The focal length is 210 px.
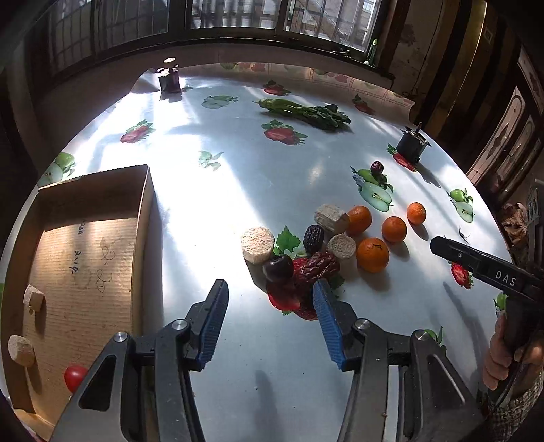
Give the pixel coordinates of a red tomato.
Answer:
(75, 376)

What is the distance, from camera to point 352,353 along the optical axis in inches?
2.43

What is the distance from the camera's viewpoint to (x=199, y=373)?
0.125m

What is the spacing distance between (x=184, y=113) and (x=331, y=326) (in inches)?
16.82

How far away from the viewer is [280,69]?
1.541 feet

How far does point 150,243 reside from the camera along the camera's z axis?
0.183 meters

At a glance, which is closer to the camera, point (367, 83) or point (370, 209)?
point (370, 209)

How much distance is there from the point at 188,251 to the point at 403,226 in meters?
0.237

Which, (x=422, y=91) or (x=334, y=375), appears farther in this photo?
(x=422, y=91)

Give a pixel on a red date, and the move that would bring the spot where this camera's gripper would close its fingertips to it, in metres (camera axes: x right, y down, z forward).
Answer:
(318,267), offset (0.039, -0.003, 0.037)

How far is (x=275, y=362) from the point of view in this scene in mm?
139

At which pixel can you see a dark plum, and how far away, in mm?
(278,268), 168 mm

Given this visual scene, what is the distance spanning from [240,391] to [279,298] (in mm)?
87

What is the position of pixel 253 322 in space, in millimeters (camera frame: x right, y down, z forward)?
(-15, 75, 157)

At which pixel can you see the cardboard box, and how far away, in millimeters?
(145, 218), 178 millimeters

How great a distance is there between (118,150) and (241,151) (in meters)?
0.213

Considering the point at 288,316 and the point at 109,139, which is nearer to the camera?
the point at 288,316

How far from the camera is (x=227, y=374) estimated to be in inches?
5.08

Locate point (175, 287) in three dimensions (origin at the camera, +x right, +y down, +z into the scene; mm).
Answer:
(-83, 51, 163)

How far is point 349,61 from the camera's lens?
2.870ft

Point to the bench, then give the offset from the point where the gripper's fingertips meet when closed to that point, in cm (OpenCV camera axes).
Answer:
(272,170), offset (0.2, -11.1, 13.5)

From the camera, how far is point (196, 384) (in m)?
0.119
